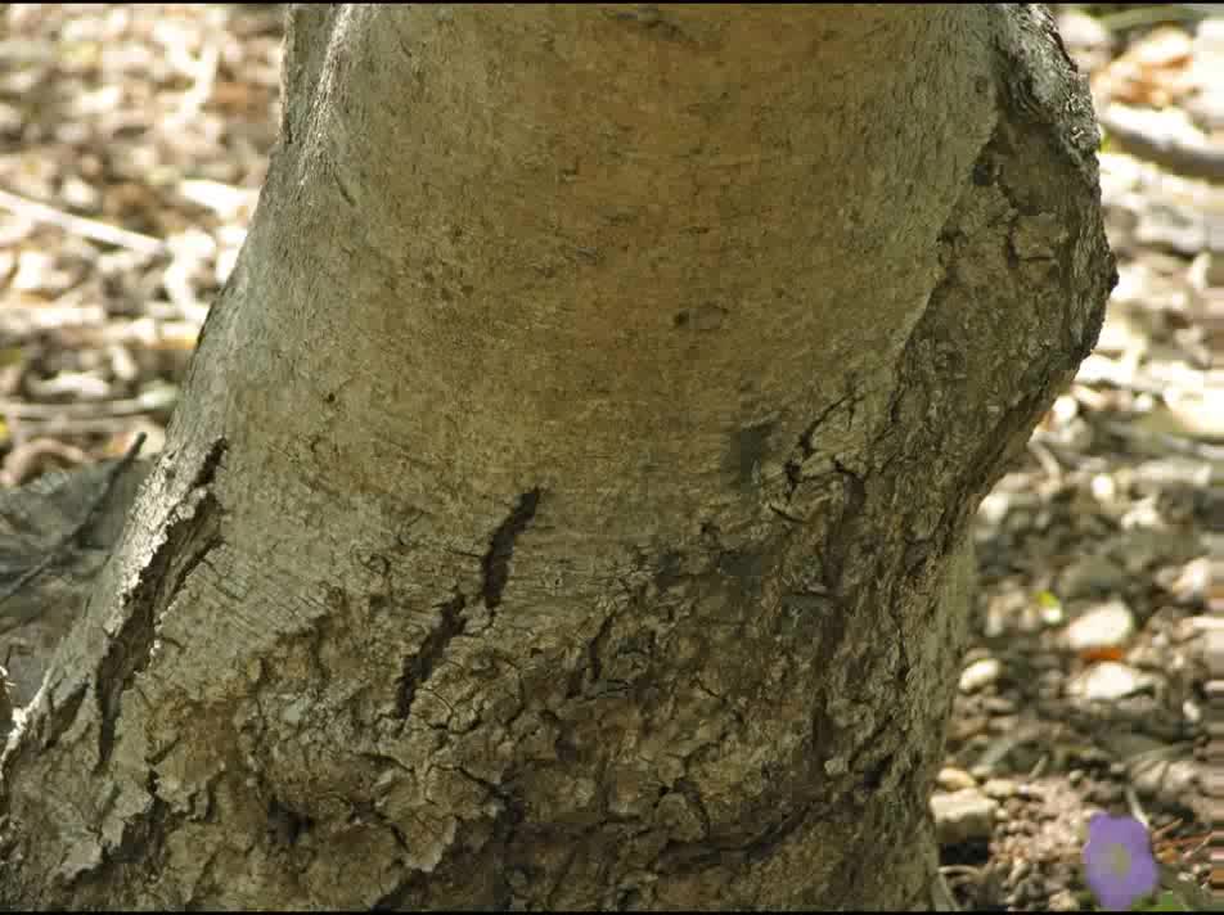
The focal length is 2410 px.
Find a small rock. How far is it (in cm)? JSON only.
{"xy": [1107, 683], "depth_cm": 130.9}
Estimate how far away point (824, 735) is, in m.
0.951
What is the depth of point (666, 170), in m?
0.825
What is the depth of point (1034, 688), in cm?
132.2
